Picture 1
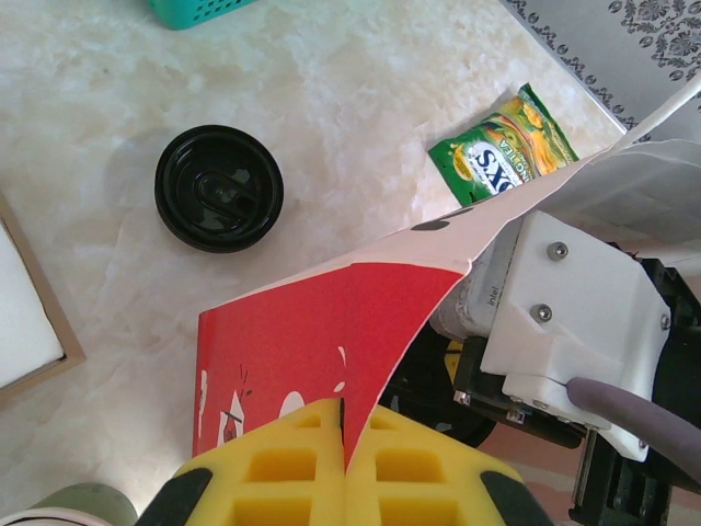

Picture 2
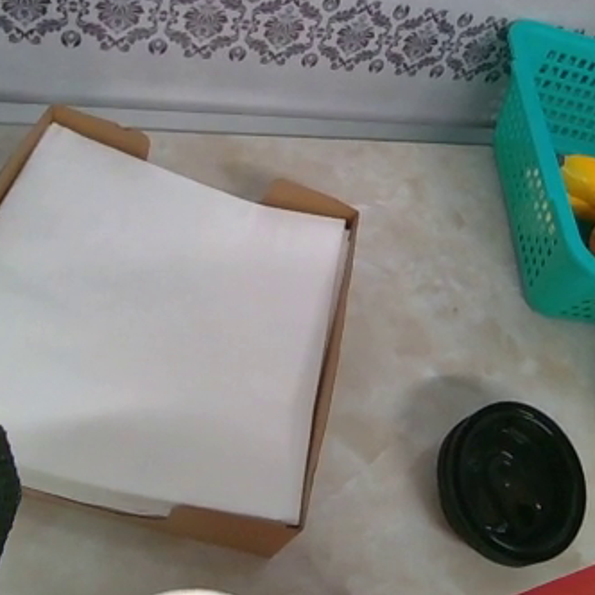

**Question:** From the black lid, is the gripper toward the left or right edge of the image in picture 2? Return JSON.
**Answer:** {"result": "left"}

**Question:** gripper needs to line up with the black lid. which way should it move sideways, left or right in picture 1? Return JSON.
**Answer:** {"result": "left"}

